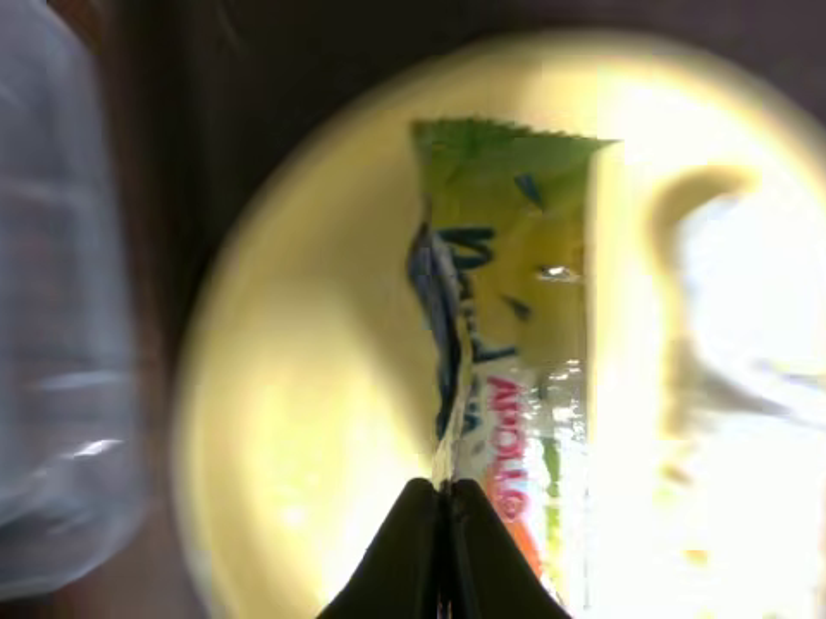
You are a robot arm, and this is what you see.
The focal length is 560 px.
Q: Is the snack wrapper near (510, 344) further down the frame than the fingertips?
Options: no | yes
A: no
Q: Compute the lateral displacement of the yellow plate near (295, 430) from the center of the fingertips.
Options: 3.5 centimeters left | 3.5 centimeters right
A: 3.5 centimeters left
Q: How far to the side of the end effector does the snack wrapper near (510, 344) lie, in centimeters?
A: 2.0 centimeters right.
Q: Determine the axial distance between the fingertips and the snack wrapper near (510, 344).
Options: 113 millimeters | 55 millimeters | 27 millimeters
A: 55 millimeters
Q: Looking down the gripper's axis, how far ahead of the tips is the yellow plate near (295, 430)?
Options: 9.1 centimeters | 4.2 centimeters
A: 4.2 centimeters
